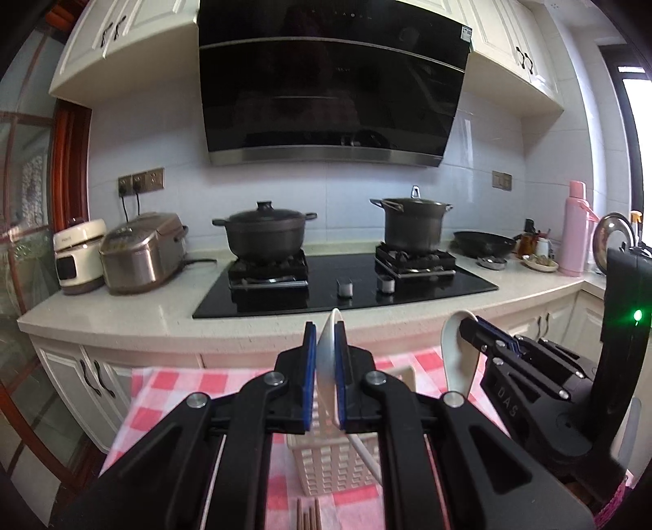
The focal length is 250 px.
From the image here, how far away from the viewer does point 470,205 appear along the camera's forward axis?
109.0 centimetres

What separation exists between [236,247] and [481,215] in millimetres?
1172

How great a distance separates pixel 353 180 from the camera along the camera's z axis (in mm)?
977

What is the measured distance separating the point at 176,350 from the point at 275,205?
682 millimetres

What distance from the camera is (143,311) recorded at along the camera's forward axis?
19.89 inches

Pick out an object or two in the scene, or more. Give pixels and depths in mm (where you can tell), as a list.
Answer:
- white ceramic spoon (327, 363): 119 mm
- counter (122, 318): 459 mm
- white slotted basket (326, 465): 191 mm
- pink flask (575, 228)
- checked tablecloth (163, 391): 380 mm
- wok (485, 243): 888 mm

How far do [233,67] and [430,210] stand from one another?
0.74 m

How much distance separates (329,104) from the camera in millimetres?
699

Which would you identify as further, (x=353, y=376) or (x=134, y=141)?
(x=134, y=141)

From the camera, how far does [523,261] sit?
2.823ft

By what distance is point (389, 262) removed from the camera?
2.471 feet

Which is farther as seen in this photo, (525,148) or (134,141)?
(525,148)

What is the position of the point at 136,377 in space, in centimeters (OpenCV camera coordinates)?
(-42.6, 24.6, 41.1)

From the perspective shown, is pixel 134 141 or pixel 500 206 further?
pixel 500 206

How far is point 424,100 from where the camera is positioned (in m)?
0.70

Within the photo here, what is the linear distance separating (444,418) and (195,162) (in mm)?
1074

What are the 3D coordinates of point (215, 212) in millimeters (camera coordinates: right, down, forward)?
(-439, -226, 924)

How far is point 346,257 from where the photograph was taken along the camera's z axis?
92.0cm
